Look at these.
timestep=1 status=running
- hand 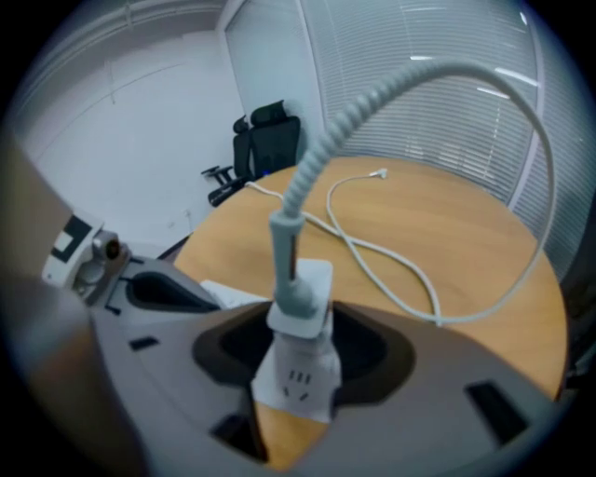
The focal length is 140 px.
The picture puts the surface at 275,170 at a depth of 106.9 centimetres.
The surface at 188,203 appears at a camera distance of 146.2 centimetres.
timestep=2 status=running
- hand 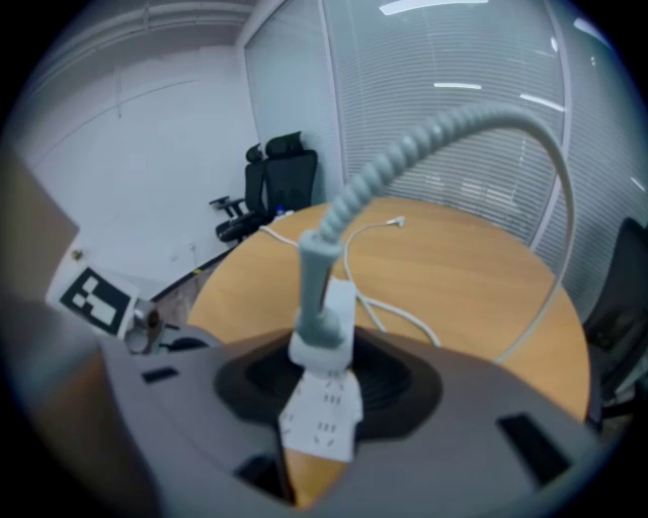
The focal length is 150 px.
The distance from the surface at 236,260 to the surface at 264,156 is 144.5 centimetres.
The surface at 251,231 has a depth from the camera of 139.5 centimetres.
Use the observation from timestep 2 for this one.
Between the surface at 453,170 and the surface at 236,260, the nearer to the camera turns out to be the surface at 236,260.
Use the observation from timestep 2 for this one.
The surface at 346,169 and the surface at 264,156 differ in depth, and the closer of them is the surface at 346,169.
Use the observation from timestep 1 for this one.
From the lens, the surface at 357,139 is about 68.8 centimetres away.
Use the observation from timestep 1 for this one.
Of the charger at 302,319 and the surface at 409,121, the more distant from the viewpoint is the surface at 409,121.
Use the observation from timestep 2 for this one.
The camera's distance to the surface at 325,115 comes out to 75.6 centimetres.
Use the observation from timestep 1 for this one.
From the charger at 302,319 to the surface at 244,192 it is 48.9 centimetres.
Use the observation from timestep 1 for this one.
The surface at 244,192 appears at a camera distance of 46.4 centimetres.
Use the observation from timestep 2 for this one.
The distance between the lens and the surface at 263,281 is 31.2 centimetres.
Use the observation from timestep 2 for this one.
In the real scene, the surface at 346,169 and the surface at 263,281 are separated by 86.9 centimetres, point to point.
